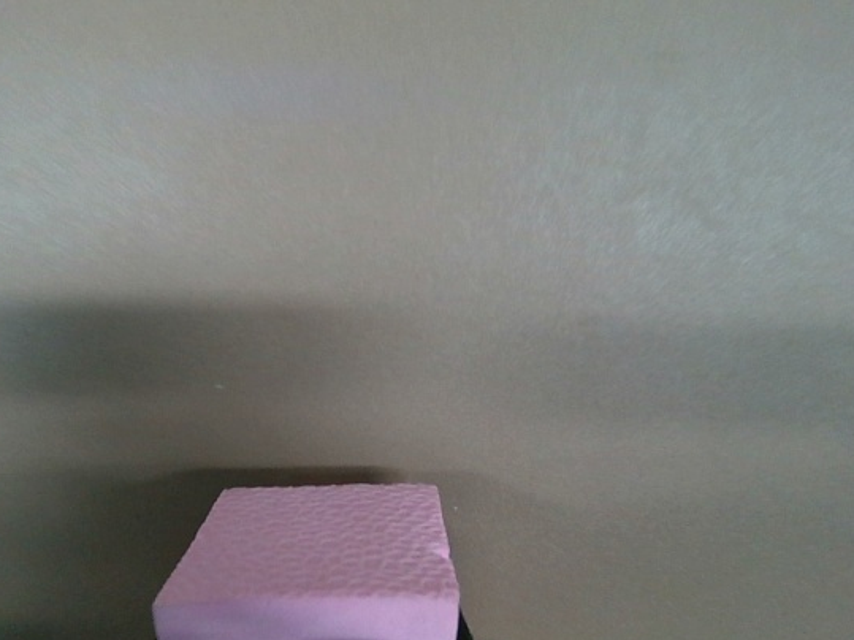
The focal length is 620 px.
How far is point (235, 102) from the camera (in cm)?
18.5
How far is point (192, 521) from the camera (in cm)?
21.0
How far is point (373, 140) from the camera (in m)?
0.185
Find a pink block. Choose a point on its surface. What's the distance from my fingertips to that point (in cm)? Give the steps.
Where the fingertips would meet: at (323, 606), depth ≈ 16.4 cm
Pink block: at (305, 613), depth ≈ 11.1 cm
Ahead = object depth − fingertip depth = 11.1 − 16.4 = -5.3 cm
Right of the fingertips ≈ 0.0 cm
Down from the fingertips ≈ -1.8 cm
Distance = √(ahead² + right² + down²) = √((-5.3)² + 0.0² + (-1.8)²) = 5.6 cm
